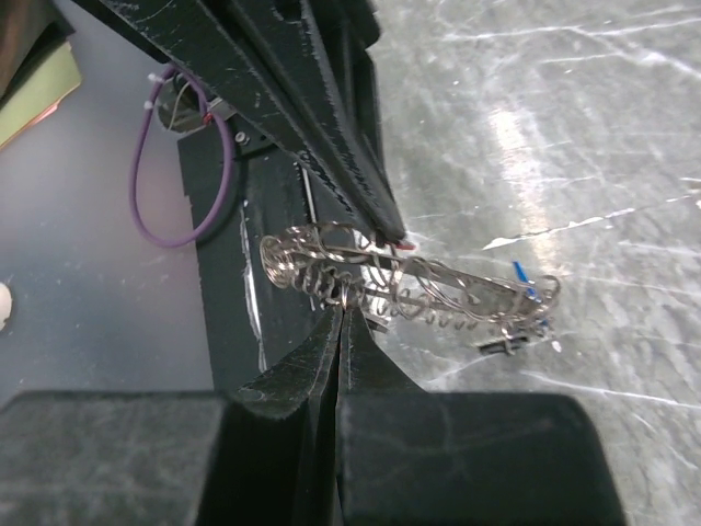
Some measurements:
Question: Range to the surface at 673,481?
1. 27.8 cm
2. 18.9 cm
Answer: 1

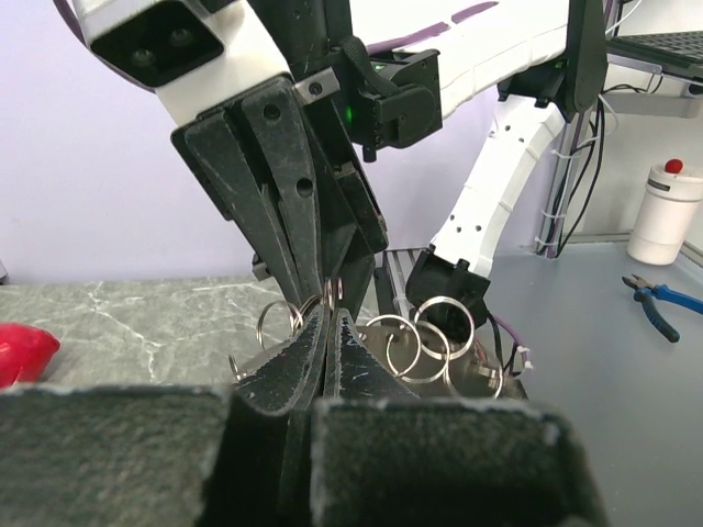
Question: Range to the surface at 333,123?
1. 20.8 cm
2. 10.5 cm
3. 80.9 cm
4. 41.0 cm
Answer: 1

